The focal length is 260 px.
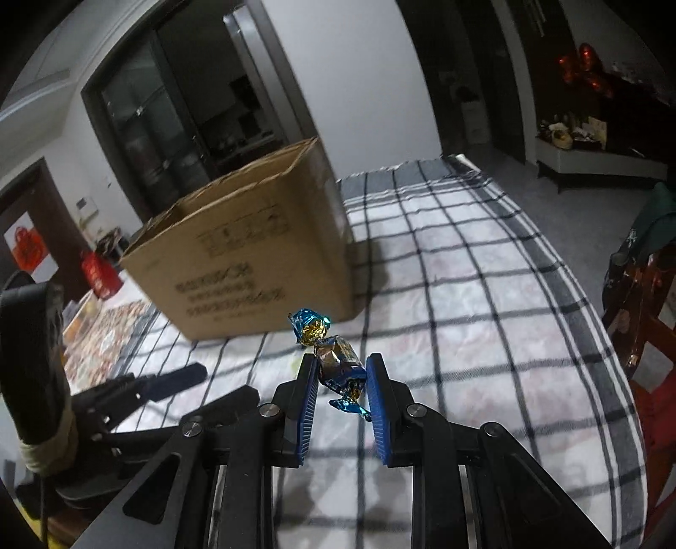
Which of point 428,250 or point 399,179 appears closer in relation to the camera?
point 428,250

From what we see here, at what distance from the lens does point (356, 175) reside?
56.4 centimetres

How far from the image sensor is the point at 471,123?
7.910ft

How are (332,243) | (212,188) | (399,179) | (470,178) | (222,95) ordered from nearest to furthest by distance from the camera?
(332,243), (212,188), (470,178), (399,179), (222,95)

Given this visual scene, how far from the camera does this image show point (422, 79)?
2.910 feet

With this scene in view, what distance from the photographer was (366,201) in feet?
1.457

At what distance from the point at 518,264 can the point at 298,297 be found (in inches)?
8.82

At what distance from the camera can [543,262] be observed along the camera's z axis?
21.2 centimetres

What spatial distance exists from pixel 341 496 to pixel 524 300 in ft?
0.718

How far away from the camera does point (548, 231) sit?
1187mm

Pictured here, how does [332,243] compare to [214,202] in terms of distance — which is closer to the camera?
[214,202]

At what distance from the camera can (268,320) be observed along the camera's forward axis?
256mm

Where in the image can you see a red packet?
[99, 275]

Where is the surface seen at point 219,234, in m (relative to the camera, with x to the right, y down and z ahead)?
(-0.096, -0.044, 0.184)

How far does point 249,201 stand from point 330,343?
11.3 cm

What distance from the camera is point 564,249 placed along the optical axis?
1.052 meters

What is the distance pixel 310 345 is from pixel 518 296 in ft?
0.638

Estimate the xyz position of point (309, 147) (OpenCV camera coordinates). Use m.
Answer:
(-0.029, -0.128, 0.207)

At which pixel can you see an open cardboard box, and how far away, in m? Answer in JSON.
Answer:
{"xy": [262, 254], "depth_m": 0.197}
